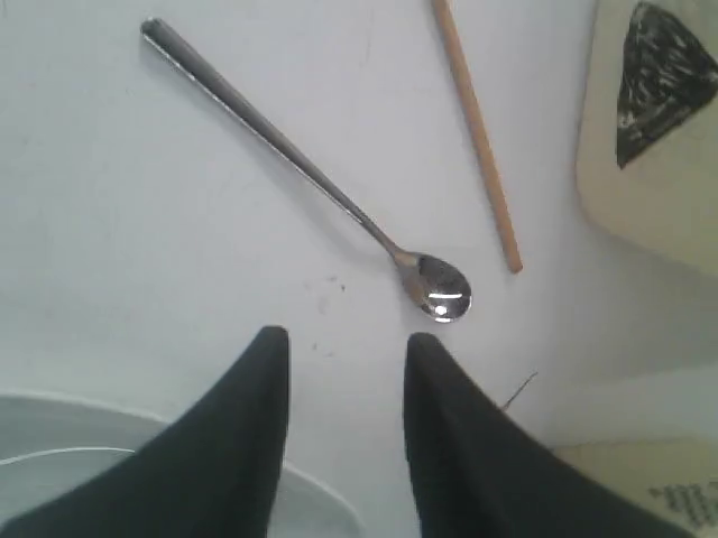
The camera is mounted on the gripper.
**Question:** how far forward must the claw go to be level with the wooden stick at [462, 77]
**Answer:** 18.0 centimetres

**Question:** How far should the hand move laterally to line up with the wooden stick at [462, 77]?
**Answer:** 5.4 centimetres to the right

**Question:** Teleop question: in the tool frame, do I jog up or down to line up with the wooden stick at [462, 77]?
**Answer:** up

